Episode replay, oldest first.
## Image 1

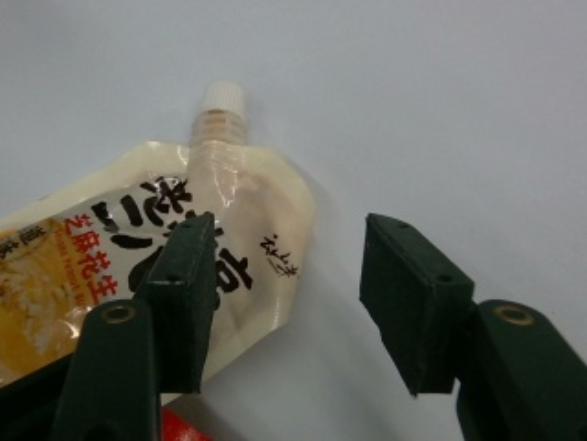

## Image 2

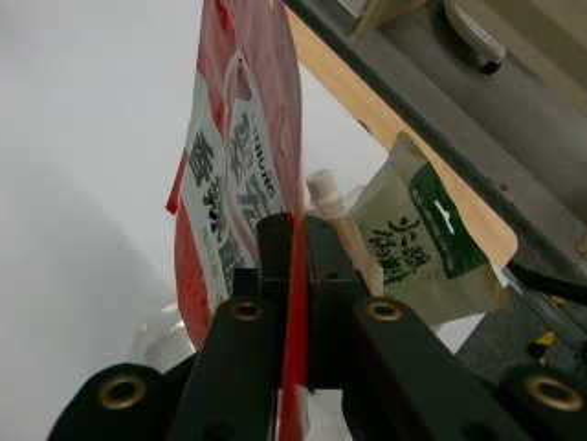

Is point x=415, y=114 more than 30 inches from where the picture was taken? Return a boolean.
True
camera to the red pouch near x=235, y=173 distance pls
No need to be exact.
6 inches
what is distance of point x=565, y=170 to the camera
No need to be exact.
65 inches
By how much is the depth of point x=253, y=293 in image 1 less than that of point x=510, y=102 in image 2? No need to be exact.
64 inches
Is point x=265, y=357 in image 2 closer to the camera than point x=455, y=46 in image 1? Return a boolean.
True
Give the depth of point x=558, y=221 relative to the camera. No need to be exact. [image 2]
60 inches
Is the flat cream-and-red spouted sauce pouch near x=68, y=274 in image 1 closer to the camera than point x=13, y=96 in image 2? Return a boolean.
True
